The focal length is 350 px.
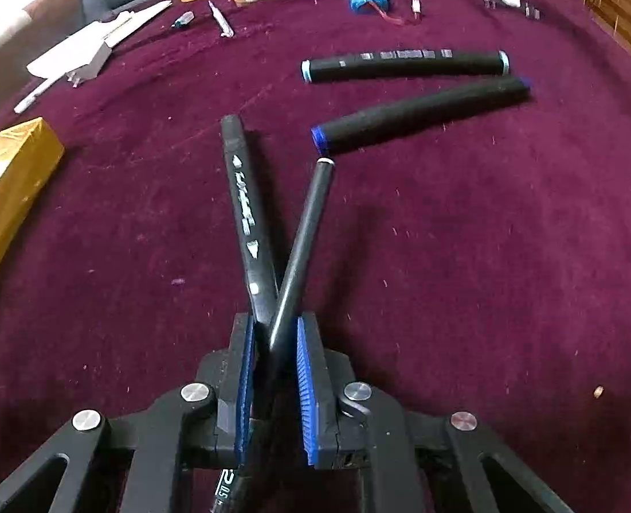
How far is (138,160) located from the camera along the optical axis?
214mm

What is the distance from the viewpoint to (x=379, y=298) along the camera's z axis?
0.137 metres

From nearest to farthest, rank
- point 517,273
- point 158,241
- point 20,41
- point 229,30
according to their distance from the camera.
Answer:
point 517,273
point 158,241
point 229,30
point 20,41

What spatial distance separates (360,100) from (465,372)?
165 millimetres

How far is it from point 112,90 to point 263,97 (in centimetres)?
20.2

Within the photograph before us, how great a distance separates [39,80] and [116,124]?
1.379ft

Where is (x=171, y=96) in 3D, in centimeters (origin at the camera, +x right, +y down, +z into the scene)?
(-11.8, -13.4, 25.5)

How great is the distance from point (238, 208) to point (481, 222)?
10.9 cm

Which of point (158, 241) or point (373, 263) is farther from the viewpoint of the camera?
point (158, 241)

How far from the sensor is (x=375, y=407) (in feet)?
0.253

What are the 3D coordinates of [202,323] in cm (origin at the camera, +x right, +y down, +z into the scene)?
(-4.7, 2.9, 14.3)

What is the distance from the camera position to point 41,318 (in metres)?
0.156

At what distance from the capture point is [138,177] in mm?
204

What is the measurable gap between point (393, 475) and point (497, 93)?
0.205 meters

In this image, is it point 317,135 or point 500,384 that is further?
point 317,135

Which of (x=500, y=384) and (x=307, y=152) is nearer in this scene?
(x=500, y=384)

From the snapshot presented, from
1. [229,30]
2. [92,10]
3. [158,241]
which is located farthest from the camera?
[92,10]

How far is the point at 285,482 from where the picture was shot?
10.4 centimetres

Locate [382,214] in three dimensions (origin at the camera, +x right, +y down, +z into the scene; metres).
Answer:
(0.031, -0.019, 0.157)

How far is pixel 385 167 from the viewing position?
172 millimetres

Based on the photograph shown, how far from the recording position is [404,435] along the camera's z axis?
6.7cm

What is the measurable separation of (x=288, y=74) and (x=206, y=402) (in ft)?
0.761

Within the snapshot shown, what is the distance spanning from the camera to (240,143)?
0.176 m
